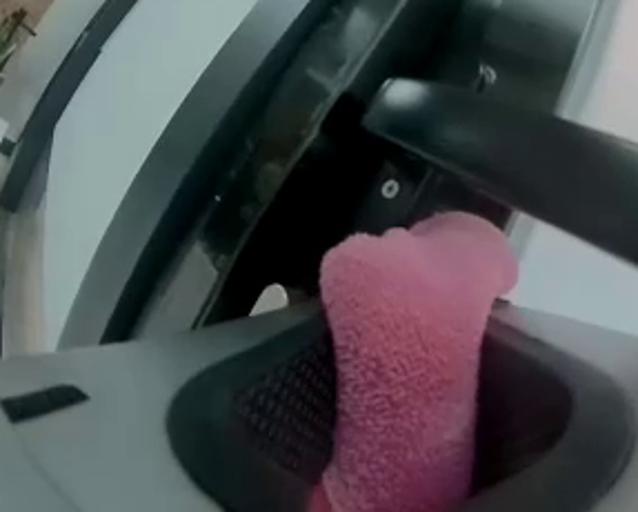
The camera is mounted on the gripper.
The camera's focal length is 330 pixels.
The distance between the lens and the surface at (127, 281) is 16.6 cm.
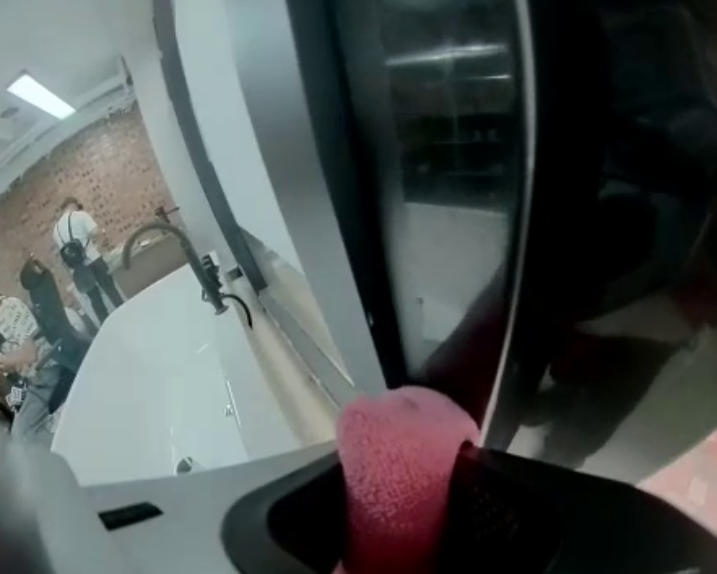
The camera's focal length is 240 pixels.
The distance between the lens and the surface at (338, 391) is 75.3 cm.
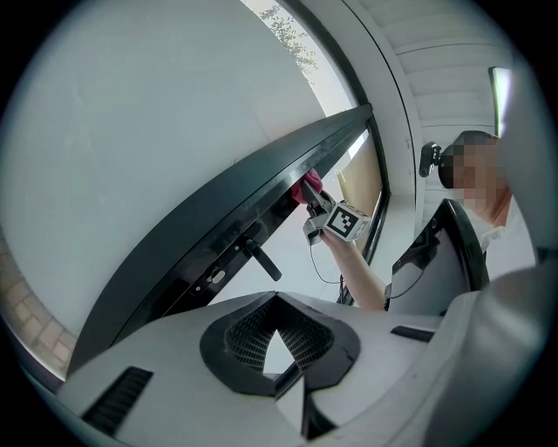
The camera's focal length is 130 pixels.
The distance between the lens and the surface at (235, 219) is 23.4 cm.
